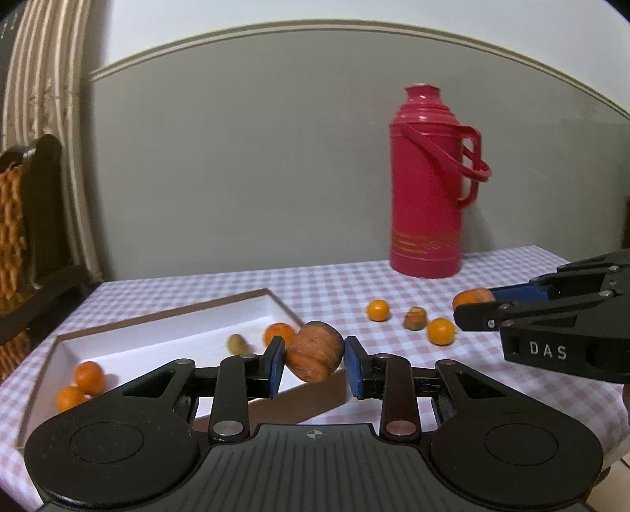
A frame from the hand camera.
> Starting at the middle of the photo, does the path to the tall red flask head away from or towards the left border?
Away from
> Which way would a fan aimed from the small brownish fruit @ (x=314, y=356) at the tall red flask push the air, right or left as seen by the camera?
Right
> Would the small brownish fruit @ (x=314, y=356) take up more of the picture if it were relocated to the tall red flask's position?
No
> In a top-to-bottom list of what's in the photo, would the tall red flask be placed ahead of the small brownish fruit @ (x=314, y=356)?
Yes
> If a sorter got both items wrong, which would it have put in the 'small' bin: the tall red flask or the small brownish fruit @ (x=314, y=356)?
The tall red flask
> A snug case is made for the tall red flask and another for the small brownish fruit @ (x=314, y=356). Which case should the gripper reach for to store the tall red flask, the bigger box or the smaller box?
The bigger box
